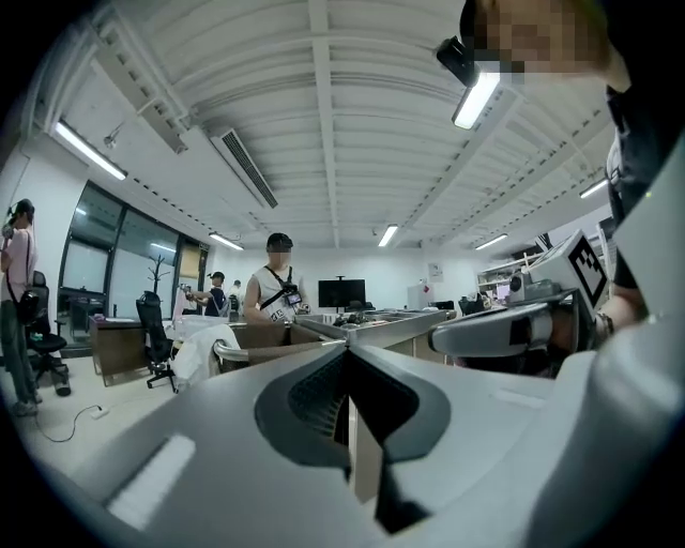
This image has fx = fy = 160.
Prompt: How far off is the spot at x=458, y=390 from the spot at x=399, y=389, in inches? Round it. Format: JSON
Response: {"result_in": 1}

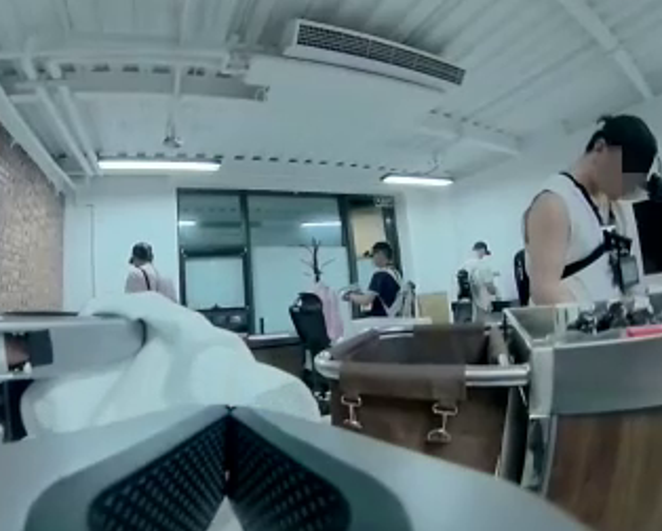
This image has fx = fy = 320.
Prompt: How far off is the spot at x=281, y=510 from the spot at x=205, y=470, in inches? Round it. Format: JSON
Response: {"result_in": 1}

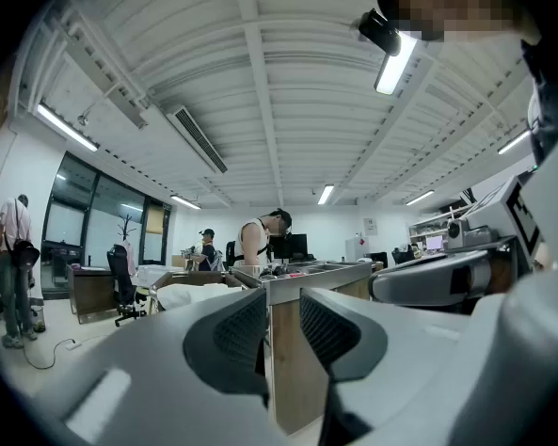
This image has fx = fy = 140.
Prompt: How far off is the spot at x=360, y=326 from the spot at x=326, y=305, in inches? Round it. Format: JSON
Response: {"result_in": 1}

